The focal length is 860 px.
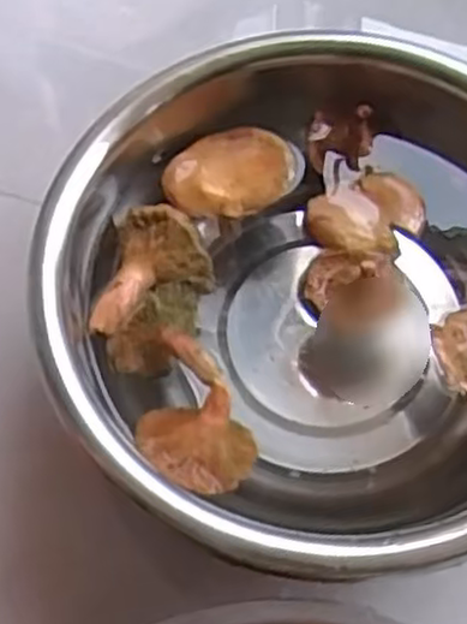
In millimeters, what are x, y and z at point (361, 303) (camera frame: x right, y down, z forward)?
(84, -6, 556)

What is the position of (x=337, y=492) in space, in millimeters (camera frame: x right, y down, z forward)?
(61, 105, 496)

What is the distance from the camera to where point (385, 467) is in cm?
51.4

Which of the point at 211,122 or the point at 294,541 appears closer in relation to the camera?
the point at 294,541

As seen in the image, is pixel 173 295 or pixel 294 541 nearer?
pixel 294 541

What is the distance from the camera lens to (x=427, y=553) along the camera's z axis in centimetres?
40.1

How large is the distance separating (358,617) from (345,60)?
337 mm

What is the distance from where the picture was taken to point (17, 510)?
0.53 meters

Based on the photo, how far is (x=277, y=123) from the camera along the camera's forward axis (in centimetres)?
57.1

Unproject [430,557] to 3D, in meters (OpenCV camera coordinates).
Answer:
(0.093, 0.116, 0.401)

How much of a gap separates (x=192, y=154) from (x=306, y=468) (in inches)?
8.33

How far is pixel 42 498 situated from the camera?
0.53m

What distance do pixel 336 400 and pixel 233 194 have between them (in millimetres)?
158

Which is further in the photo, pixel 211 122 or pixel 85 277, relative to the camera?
pixel 211 122

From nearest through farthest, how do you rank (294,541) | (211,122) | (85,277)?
1. (294,541)
2. (85,277)
3. (211,122)

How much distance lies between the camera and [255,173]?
21.36 inches

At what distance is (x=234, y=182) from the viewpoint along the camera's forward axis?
0.54 meters

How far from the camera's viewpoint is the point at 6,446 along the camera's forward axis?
21.38 inches

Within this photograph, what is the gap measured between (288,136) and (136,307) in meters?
0.17

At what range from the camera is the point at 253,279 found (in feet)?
1.88

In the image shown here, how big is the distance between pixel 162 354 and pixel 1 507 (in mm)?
138

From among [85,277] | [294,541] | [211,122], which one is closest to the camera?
[294,541]

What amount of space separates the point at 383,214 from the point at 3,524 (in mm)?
299
